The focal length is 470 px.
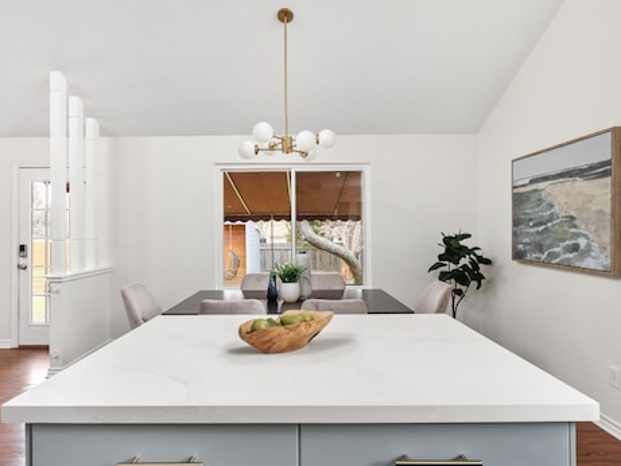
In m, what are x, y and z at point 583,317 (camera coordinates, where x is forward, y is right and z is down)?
(2.94, 1.72, 0.53)

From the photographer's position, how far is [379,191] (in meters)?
4.74

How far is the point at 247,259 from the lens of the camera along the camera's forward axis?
4.90 metres

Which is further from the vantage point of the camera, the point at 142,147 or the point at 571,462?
the point at 142,147

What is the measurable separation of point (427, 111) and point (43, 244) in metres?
4.07

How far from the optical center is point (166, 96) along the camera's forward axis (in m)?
4.10

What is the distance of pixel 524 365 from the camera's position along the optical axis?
1131 millimetres

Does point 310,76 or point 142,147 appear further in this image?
point 142,147

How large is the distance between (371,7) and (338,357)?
9.16 feet

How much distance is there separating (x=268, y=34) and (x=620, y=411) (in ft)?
10.9

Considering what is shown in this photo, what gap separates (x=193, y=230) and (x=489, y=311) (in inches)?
117

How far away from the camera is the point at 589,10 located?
2.87 meters

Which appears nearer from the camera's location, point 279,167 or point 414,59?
point 414,59

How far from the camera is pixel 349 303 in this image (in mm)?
2548

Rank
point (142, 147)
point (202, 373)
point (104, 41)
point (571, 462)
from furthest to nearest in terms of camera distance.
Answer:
1. point (142, 147)
2. point (104, 41)
3. point (202, 373)
4. point (571, 462)

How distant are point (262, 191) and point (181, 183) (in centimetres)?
82

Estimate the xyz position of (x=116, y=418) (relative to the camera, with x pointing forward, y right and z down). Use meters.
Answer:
(0.85, -0.35, 0.34)

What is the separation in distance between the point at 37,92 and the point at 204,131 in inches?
57.0

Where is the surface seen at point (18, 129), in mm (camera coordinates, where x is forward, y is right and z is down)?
(4552, -2865, -1010)

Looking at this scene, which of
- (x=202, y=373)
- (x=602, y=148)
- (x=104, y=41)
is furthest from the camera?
(x=104, y=41)

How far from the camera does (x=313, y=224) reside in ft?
16.2

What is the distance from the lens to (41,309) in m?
4.79

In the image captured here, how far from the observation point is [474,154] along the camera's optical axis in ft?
15.5
